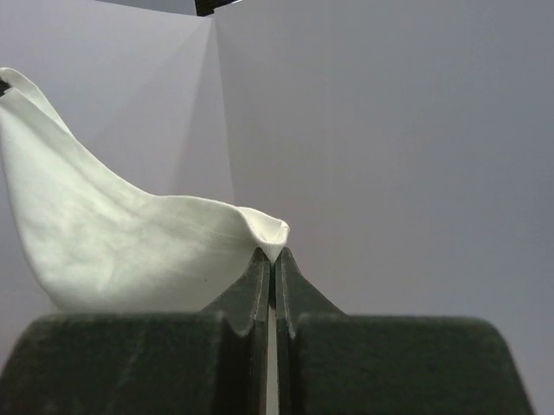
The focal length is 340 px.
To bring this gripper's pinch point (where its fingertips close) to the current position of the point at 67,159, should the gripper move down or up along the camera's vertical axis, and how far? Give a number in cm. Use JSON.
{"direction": "up", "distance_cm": 6.8}

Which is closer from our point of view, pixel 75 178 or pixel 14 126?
pixel 75 178

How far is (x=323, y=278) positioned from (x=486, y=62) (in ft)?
2.16

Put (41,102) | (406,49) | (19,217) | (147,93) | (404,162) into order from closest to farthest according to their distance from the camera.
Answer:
1. (19,217)
2. (41,102)
3. (406,49)
4. (404,162)
5. (147,93)

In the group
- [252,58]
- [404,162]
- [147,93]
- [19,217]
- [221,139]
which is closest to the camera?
[19,217]

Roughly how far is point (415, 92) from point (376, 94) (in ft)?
0.28

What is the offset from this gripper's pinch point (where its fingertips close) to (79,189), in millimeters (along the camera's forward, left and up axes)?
(150, 174, 38)

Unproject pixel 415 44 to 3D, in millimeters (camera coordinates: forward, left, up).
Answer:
(662, -271, 328)

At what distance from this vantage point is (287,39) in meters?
0.86

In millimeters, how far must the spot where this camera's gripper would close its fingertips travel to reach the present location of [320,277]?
882

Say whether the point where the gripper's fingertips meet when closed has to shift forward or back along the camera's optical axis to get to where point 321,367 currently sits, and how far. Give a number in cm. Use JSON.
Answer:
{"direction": "back", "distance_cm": 11.8}

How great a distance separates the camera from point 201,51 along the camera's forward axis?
944mm

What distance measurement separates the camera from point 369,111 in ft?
2.52

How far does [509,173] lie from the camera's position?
61.4 centimetres

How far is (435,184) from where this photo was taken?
710 mm

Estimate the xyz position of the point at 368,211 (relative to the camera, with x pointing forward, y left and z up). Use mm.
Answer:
(838, -224, 0)

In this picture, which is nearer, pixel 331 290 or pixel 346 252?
pixel 346 252

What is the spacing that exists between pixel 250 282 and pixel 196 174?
982mm

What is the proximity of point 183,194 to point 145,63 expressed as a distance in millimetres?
372

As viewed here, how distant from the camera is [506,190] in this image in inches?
24.62

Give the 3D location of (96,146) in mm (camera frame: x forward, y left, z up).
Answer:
(811, 435, 156)

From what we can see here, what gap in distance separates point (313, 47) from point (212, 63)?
1.061 feet

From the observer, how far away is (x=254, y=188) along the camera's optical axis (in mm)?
1092

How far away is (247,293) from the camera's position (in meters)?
0.09

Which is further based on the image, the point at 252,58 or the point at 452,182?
the point at 252,58

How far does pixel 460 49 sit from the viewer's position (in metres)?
0.61

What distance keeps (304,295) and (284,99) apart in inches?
34.99
